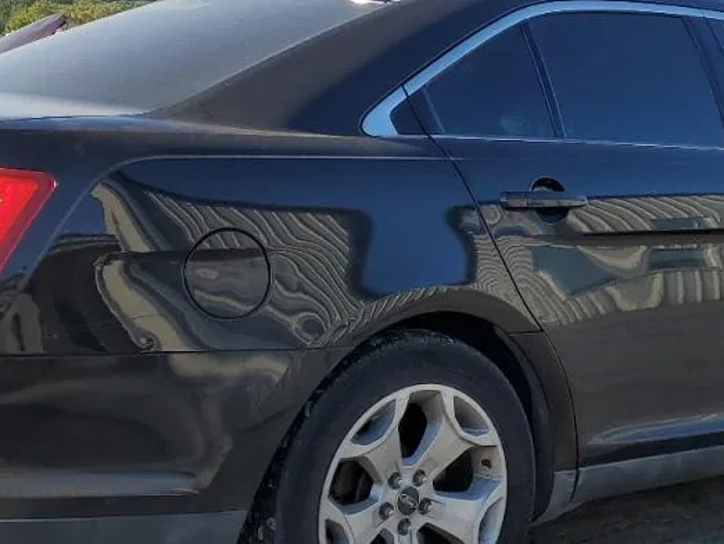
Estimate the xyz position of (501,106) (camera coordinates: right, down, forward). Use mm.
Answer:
(349, -414, 3767)

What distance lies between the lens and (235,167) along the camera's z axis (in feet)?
10.3

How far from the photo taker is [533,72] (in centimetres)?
388

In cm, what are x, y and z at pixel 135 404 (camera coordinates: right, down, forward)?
(-45, 26, 298)

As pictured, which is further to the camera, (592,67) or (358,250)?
(592,67)

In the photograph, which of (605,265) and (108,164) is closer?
(108,164)

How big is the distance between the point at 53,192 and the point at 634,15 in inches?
78.0

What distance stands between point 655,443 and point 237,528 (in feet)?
4.42

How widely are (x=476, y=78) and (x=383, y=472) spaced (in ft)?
3.37

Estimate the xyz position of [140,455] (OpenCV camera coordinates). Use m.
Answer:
(-0.44, 0.37, 3.01)

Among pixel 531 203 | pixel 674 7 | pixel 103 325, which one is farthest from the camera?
pixel 674 7

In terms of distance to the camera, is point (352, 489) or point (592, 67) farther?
point (592, 67)

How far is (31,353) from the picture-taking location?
2.88 metres

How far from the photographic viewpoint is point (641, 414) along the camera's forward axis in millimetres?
3926

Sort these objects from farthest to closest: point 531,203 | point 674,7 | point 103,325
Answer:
point 674,7 → point 531,203 → point 103,325

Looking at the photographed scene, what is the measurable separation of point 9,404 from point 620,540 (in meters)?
2.23

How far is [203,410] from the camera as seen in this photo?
3.04m

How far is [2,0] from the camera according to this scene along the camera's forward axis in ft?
110

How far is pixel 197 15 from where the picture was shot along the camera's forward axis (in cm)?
407

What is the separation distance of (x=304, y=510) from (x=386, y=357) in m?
0.39

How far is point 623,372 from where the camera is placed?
151 inches

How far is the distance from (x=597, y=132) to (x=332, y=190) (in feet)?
3.21

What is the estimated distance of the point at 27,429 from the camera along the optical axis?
290 cm
